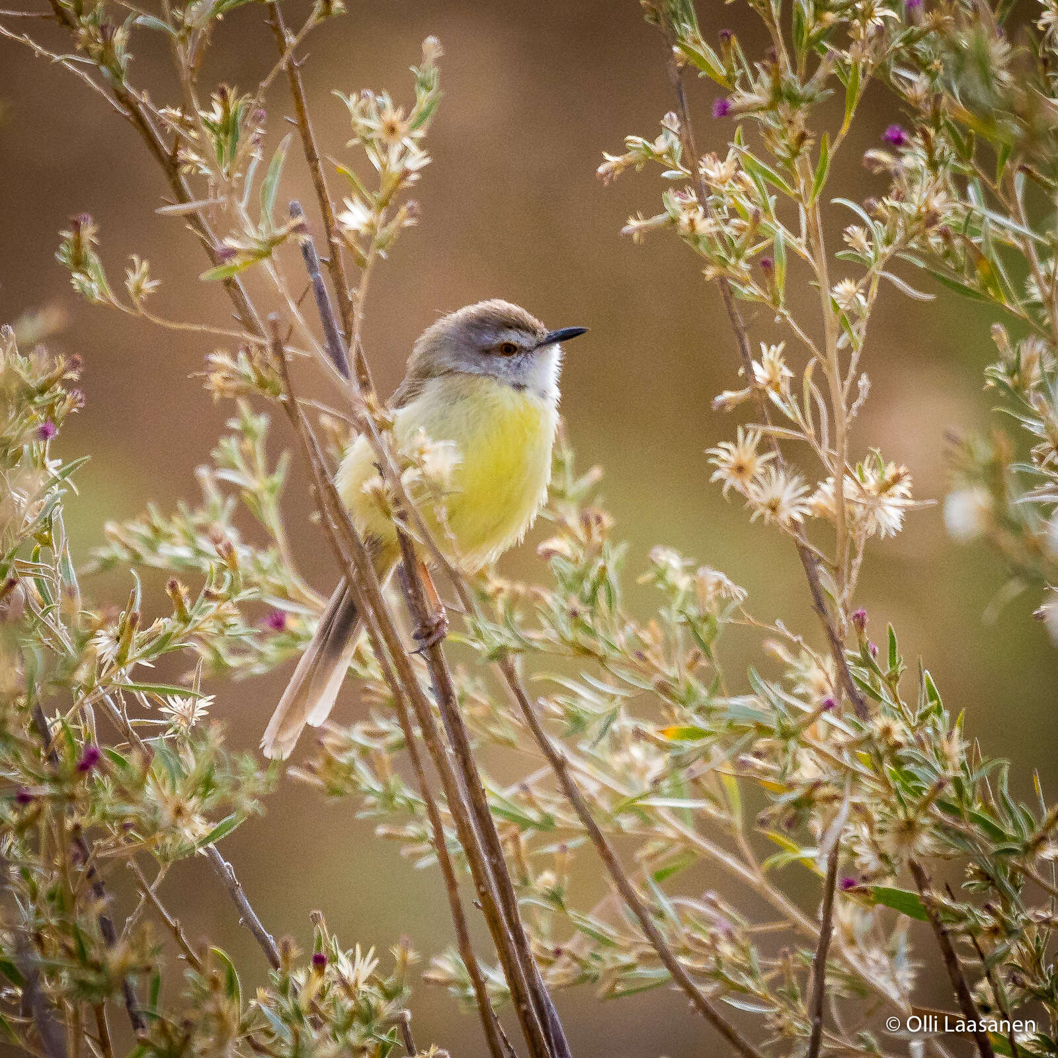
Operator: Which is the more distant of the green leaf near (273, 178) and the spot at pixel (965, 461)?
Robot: The green leaf near (273, 178).
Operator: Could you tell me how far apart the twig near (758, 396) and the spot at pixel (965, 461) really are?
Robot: About 7.2 cm.
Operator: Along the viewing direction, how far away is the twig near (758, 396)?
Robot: About 35.5 cm.
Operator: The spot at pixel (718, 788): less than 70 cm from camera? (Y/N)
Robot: Y.
